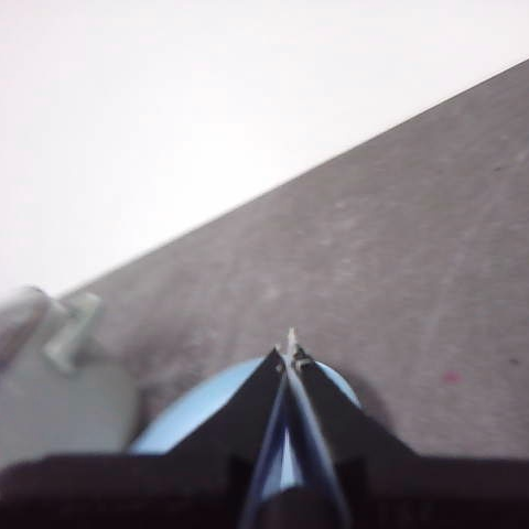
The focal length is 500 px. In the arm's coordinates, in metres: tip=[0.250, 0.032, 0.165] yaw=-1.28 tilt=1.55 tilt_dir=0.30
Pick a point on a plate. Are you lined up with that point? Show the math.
Plate: at (193, 414)
Going straight down, the gripper lands: below the image
Gap right in the image ≈ -0.148 m
Gap up in the image ≈ 0.193 m
Image right, in the arm's axes = (cos(yaw), sin(yaw)) = (cos(-1.28), sin(-1.28)) = (0.287, -0.958)
Image up, in the arm's axes = (-sin(yaw), cos(yaw)) = (0.958, 0.287)
Move = gap right × image right + gap up × image up = -0.148 × (0.287, -0.958) + 0.193 × (0.958, 0.287) = (0.142, 0.197) m
Goal = tip + move = (0.250, 0.032) + (0.142, 0.197) = (0.392, 0.229) m
Distance to move = √(0.142² + 0.197²) = 0.243 m
Lined up (within 0.02 m)? 0.243 ≥ 0.02, so no
